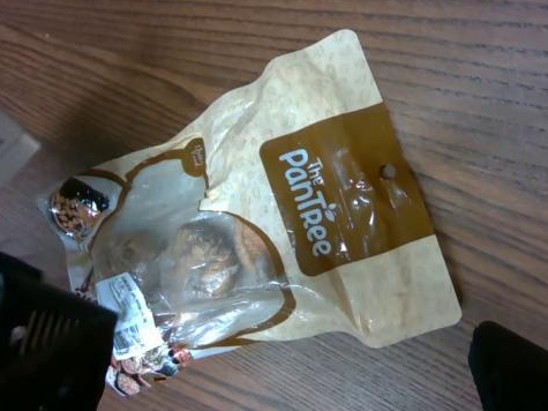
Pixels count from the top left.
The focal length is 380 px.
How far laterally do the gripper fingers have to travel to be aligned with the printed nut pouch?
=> left by 2.5 centimetres
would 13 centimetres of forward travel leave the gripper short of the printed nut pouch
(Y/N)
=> N
